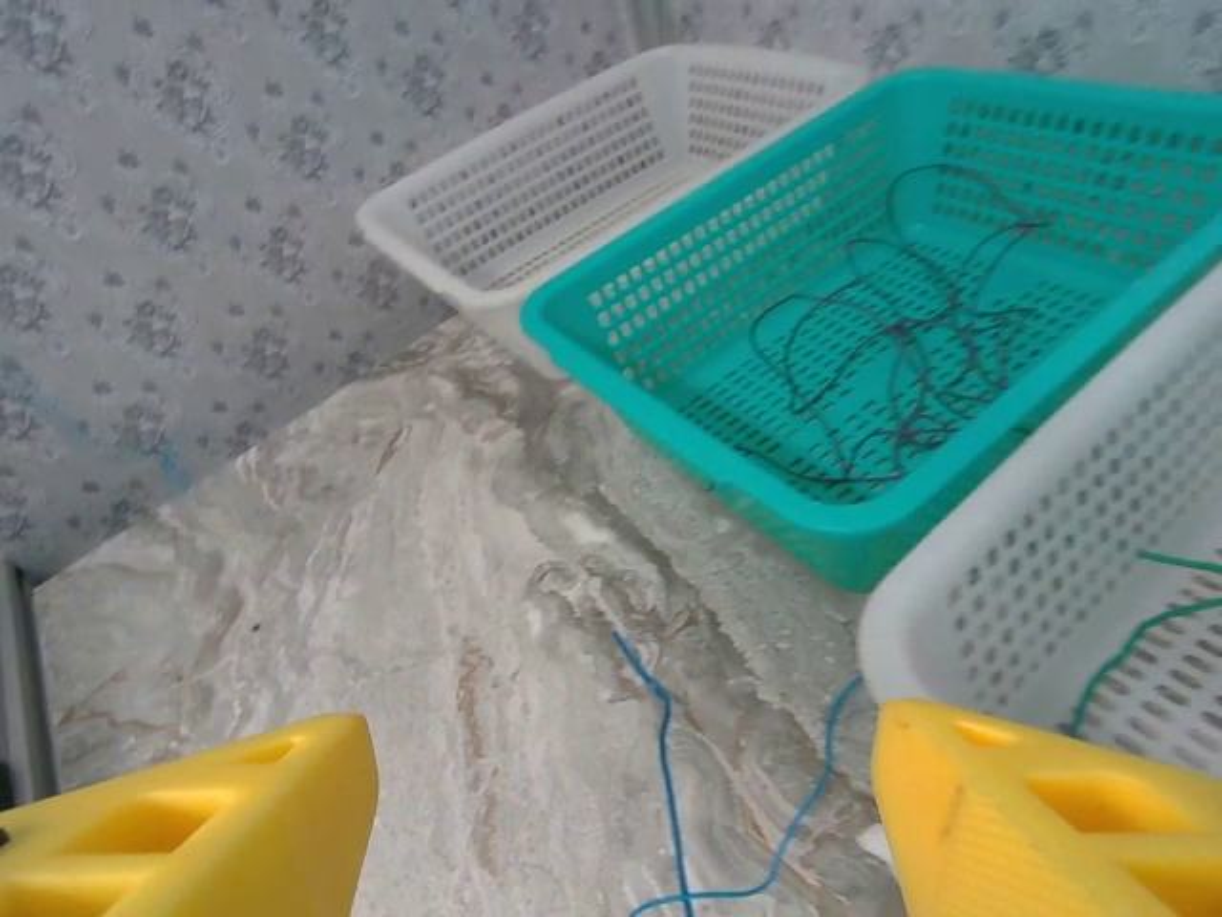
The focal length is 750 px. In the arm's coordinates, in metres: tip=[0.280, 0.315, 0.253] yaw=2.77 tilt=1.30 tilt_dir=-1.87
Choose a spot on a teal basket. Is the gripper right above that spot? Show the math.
Teal basket: at (669, 323)
Where the gripper would land: below the image
Gap right in the image ≈ -0.008 m
Gap up in the image ≈ 0.373 m
Image right, in the arm's axes = (cos(yaw), sin(yaw)) = (cos(2.77), sin(2.77)) = (-0.932, 0.363)
Image up, in the arm's axes = (-sin(yaw), cos(yaw)) = (-0.363, -0.932)
Move = gap right × image right + gap up × image up = -0.008 × (-0.932, 0.363) + 0.373 × (-0.363, -0.932) = (-0.128, -0.351) m
Target = tip + move = (0.280, 0.315) + (-0.128, -0.351) = (0.152, -0.036) m
Length of the move = √((-0.128)² + (-0.351)²) = 0.374 m
Lined up (within 0.02 m)? 0.374 ≥ 0.02, so no
